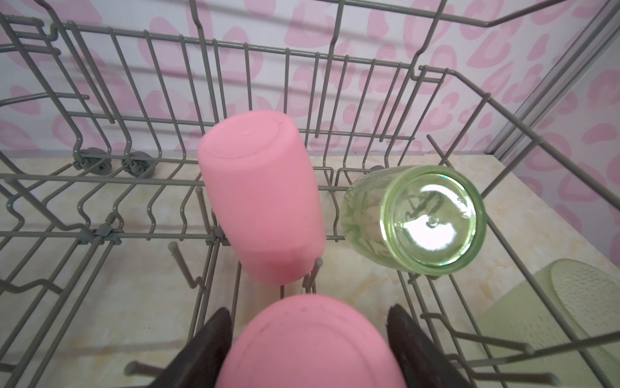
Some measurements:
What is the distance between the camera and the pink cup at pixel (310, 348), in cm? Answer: The pink cup at pixel (310, 348) sits about 7.0 cm away.
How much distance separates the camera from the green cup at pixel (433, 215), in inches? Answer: Close to 5.3 in.
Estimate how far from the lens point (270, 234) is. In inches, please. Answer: 5.1 in.
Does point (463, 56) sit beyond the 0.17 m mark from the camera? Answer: yes
